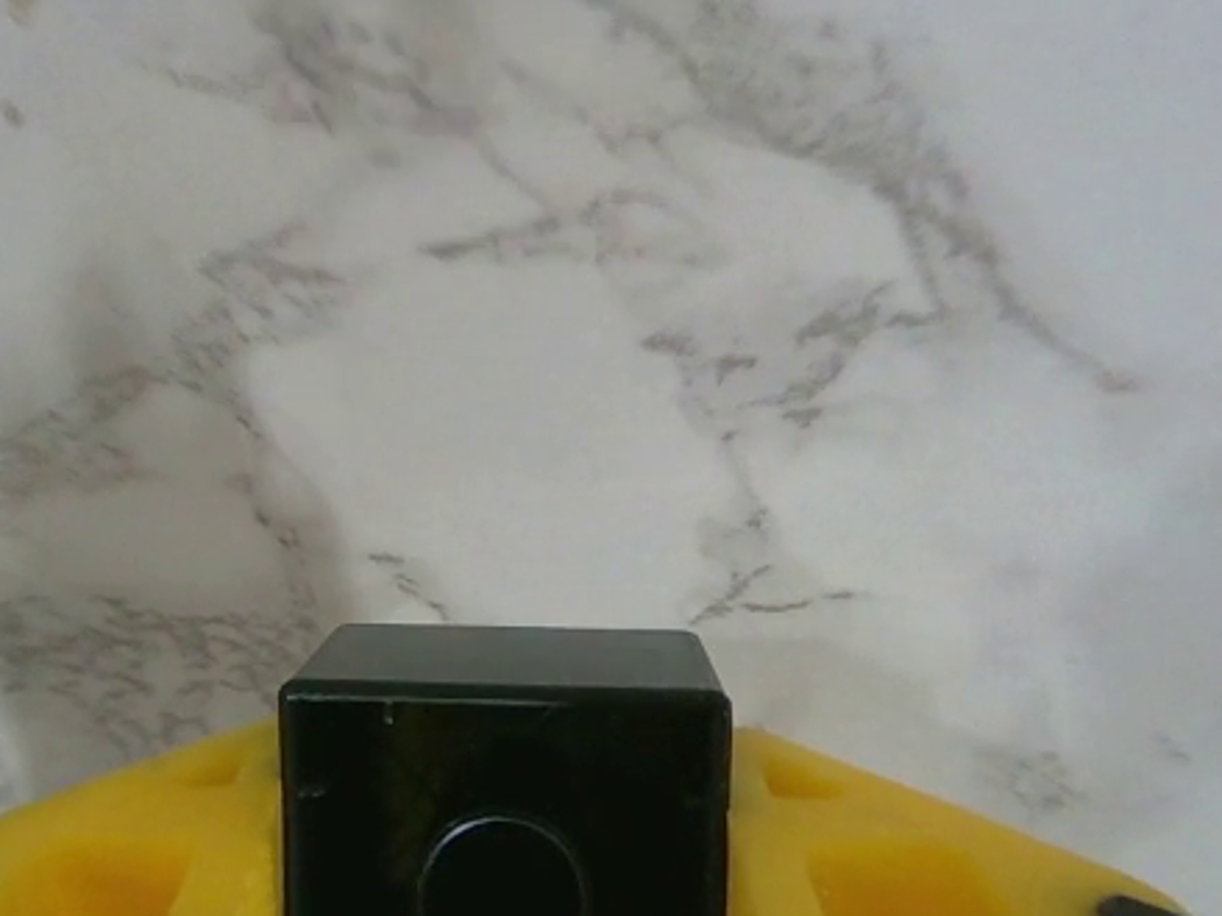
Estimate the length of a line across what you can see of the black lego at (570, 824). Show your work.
Physical span ≈ 3.1 cm
Edges: (282, 824), (727, 824)
Span in the image = 727 − 282 = 445 px
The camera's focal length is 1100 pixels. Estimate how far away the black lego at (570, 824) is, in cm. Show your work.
Depth = focal length × physical span / span in the image = 1100 × 3.1 / 445 = 7.7 cm
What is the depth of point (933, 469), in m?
0.12
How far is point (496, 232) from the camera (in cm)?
13.0
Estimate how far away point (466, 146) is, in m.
0.13
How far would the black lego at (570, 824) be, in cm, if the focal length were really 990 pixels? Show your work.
Depth = focal length × physical span / span in the image = 990 × 3.1 / 445 = 6.9 cm
